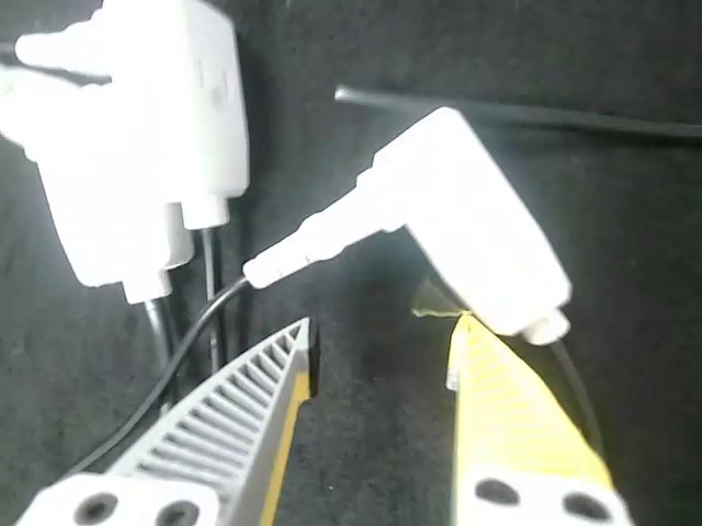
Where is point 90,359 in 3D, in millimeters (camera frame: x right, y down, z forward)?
(-76, 32, 154)

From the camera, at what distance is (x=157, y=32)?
11.7 cm

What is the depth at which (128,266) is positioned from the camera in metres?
0.135

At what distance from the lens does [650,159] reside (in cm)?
12.6

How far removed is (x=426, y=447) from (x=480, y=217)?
6.8 cm

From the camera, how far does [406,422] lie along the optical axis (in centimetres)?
13.9

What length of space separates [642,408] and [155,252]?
0.438 ft

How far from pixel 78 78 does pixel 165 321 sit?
0.257 feet

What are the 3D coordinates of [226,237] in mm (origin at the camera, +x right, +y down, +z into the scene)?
(-33, -6, 145)

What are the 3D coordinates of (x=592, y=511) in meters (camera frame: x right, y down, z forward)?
(0.036, 0.036, 0.071)

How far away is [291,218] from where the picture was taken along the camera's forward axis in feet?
0.464

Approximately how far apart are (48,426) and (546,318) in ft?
0.495

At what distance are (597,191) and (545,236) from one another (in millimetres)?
17

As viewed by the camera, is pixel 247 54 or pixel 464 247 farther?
pixel 247 54

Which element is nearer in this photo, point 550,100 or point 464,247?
point 464,247

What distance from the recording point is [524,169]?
0.429 ft

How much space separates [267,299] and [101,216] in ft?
0.161

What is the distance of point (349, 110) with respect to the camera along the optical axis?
138mm

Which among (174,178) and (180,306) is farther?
(180,306)

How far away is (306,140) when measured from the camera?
0.141 meters

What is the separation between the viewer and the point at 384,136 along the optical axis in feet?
0.447
